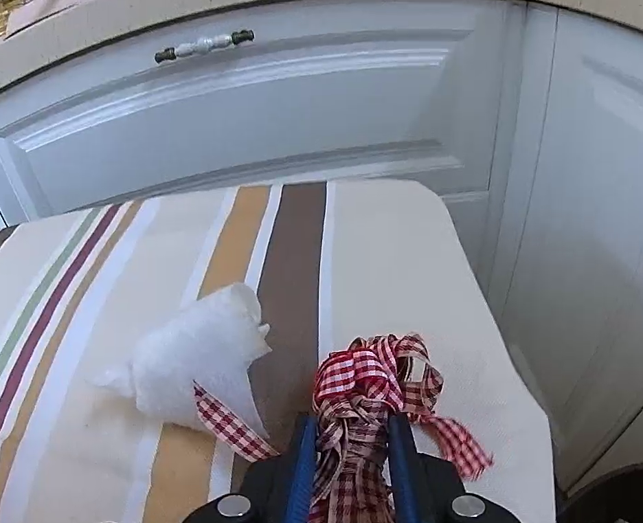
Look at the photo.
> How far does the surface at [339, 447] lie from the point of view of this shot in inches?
4.4 in or so.
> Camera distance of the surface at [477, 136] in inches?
The depth is 23.3 in.
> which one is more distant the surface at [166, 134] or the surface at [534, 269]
The surface at [534, 269] is the more distant one.
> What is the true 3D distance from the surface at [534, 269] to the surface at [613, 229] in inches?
Roughly 8.3 in in a straight line.
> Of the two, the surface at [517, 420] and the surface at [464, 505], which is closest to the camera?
Closer: the surface at [464, 505]
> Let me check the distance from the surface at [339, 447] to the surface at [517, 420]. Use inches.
It comes to 2.9 in.
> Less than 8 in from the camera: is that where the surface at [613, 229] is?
No
